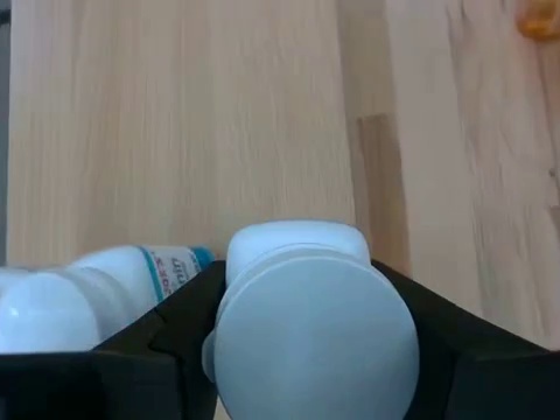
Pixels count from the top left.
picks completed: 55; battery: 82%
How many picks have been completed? 55 picks have been completed.
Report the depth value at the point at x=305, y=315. 70 mm
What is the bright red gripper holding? The gripper is black, not red, and it is holding a white, round-topped object.
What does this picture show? A black gripper holds a white, round-topped container above a light wooden surface, with white bottles lying at the left and a small orange object at the top right.
